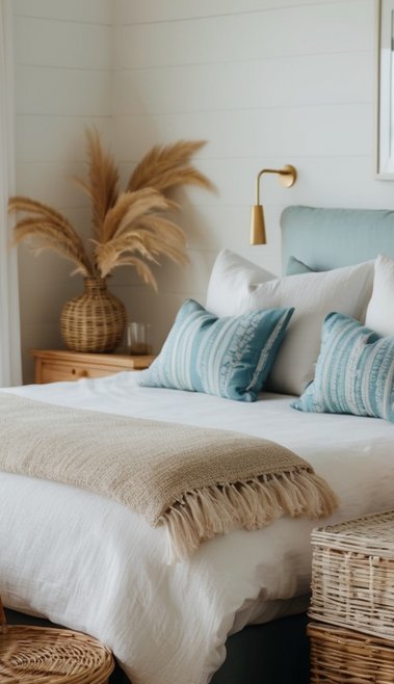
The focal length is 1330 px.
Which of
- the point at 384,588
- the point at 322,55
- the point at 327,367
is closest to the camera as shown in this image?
the point at 384,588

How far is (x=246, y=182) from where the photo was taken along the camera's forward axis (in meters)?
4.96

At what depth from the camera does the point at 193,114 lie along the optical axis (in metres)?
5.14

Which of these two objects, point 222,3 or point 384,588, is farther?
point 222,3

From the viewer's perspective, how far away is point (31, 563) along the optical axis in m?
2.89

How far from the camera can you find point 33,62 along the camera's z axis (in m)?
5.15

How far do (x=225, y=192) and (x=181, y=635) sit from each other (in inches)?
104

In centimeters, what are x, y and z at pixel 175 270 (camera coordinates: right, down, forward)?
(-9, -28, 526)

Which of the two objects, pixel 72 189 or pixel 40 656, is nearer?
pixel 40 656

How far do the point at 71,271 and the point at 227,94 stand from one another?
0.97 meters

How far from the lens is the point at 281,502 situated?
283 centimetres

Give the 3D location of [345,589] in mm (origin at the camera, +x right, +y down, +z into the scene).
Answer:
(293, 490, 2658)

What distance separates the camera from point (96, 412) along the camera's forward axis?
343 cm

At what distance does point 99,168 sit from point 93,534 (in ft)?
8.70

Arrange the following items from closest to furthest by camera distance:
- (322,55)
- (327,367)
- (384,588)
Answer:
1. (384,588)
2. (327,367)
3. (322,55)

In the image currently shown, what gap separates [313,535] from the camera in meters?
2.71

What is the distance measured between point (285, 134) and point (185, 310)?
0.91 m

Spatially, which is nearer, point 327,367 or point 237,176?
point 327,367

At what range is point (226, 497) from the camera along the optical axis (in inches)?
108

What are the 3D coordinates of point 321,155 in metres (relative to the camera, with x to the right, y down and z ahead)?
(0.44, -0.65, 4.71)

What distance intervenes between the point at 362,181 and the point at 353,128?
19cm

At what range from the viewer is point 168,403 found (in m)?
3.85

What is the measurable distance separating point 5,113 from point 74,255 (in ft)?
1.93
